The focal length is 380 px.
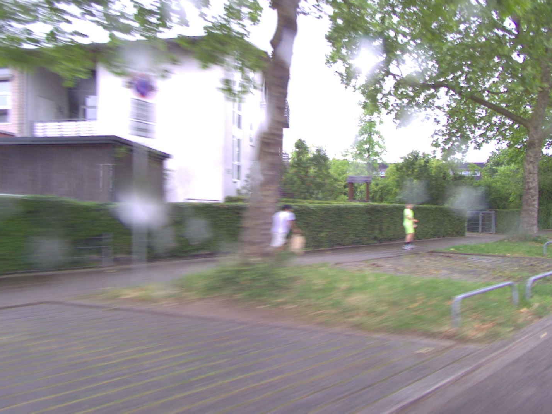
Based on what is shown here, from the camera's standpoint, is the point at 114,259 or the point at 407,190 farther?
the point at 407,190

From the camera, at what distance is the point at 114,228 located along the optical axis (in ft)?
28.3

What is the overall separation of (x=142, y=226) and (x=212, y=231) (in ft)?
5.88

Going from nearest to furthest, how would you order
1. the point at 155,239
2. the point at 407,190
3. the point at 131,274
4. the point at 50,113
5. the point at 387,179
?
the point at 131,274, the point at 155,239, the point at 407,190, the point at 50,113, the point at 387,179

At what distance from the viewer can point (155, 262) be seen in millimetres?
9120

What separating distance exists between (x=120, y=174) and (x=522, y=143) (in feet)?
84.2

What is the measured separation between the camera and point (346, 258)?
408 inches

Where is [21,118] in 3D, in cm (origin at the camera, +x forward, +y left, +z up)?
(1982, 1280, 428)

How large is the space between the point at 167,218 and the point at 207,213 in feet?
3.52

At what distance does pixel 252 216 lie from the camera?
6525 mm

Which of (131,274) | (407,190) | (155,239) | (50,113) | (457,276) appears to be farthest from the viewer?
(50,113)

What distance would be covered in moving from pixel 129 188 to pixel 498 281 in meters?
9.23

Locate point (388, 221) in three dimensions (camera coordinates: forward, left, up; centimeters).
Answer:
(1496, -446, -57)

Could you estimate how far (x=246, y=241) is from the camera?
21.8 ft

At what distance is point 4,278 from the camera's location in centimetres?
729

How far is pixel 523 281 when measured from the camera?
7.85 m

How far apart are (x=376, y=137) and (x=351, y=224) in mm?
23680

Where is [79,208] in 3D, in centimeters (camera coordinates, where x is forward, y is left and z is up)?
(823, 412, -4)

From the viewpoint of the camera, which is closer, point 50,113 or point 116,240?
point 116,240

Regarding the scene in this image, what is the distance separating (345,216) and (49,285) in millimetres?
9206

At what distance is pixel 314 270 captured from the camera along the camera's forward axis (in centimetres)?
790

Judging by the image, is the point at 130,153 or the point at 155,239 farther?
the point at 130,153

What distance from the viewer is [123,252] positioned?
8824 millimetres
